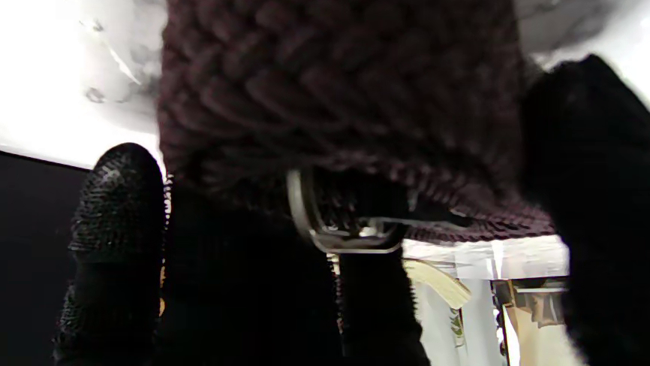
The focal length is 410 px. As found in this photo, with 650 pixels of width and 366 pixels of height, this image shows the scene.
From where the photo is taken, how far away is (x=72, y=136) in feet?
0.420

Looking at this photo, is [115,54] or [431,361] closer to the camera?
[115,54]

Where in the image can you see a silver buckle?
(341, 236)

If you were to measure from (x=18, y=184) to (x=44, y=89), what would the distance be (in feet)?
0.205

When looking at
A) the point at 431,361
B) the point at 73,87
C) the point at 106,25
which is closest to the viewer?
the point at 106,25

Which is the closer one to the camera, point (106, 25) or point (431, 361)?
point (106, 25)

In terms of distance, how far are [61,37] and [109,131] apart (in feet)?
0.163

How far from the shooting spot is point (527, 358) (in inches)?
92.48

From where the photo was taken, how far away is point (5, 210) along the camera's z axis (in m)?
0.135

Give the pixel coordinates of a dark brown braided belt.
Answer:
(341, 65)

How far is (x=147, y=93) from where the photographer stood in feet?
0.342

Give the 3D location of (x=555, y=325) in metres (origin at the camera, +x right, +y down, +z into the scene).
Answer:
(1.334, 0.831, 2.540)

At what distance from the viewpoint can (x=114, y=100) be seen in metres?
0.107

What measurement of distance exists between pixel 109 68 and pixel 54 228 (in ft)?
0.288

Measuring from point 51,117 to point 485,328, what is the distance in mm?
2196

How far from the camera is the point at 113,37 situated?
8.2 centimetres

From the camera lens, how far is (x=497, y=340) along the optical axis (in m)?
2.138

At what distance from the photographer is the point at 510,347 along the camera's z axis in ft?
7.595

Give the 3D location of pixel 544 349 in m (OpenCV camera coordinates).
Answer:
(1.222, 0.932, 2.436)
